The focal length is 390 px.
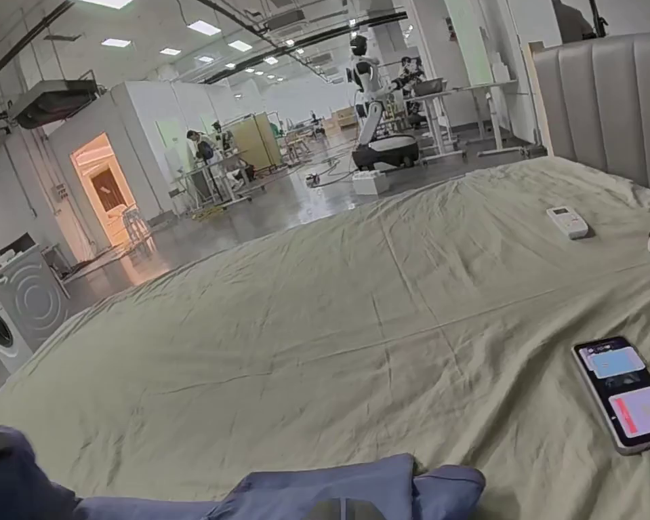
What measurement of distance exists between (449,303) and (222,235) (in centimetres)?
388.2

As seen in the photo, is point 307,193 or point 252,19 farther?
point 252,19

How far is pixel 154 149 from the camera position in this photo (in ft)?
21.474

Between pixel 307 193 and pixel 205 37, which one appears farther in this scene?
pixel 205 37

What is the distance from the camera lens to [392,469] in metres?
0.282

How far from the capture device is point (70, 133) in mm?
6396

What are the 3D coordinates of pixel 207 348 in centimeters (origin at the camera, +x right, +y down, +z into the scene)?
(-21.2, 15.3, 65.8)

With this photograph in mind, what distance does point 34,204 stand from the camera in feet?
20.303

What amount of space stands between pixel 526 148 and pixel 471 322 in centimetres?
353.7

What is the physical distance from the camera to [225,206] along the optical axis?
225.18 inches

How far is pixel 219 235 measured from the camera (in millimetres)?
4231

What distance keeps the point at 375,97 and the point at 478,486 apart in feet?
13.424

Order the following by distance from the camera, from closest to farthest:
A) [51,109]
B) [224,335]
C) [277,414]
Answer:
[277,414] → [224,335] → [51,109]

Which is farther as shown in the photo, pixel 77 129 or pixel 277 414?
pixel 77 129

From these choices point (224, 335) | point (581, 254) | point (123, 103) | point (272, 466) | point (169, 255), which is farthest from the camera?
point (123, 103)

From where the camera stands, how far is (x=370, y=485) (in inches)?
10.47

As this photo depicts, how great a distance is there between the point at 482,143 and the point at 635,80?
3902mm

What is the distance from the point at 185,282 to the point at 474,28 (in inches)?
151.22

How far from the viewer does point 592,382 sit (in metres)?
0.308

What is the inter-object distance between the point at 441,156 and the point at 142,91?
221.60 inches

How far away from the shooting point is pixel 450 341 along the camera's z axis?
45.7 centimetres

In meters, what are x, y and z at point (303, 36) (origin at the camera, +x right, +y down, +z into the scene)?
(-0.428, -4.273, 6.663)

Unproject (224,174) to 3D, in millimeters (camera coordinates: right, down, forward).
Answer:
(-1628, -1433, 6158)
